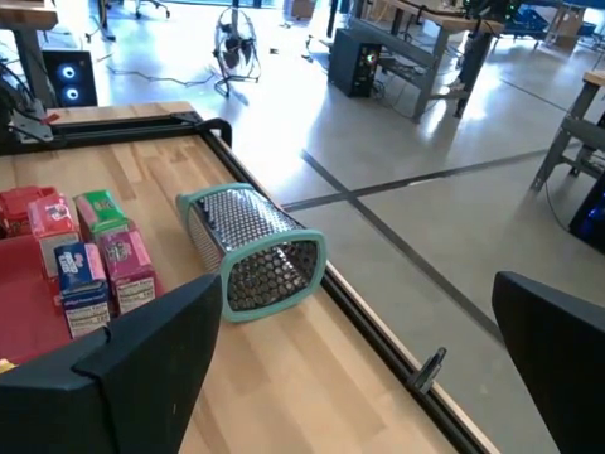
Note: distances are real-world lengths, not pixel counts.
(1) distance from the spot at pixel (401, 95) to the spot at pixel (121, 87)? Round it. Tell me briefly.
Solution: About 2.3m apart.
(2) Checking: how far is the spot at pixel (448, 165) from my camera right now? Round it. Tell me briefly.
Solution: Estimated at 2.9m.
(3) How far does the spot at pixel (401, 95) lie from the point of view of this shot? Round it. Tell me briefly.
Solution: 3.7m, roughly.
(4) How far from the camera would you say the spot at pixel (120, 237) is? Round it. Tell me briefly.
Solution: It's 0.5m away.
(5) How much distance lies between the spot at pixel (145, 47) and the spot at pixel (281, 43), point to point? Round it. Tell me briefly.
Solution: Best guess: 1.4m.
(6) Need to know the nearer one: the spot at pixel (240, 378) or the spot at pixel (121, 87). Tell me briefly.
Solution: It looks like the spot at pixel (240, 378) is nearer.
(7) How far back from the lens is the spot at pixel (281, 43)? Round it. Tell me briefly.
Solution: Roughly 4.5m.
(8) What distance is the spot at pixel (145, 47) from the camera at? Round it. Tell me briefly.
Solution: About 3.8m.
